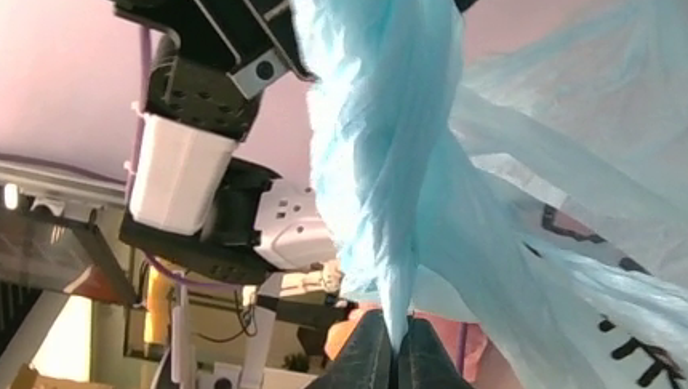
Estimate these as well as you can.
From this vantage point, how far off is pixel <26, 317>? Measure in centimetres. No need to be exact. The camera is 462 centimetres from pixel <26, 317>.
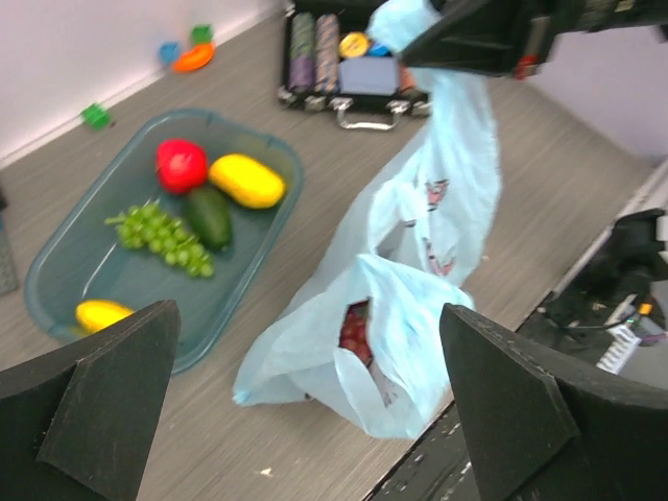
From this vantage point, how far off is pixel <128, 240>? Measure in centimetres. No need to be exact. The camera is 61 centimetres from pixel <128, 240>.
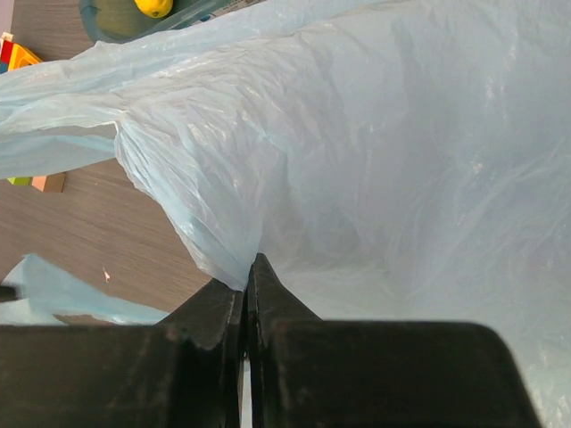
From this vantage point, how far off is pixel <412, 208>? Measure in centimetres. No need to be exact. The camera is 27 centimetres from pixel <412, 208>.
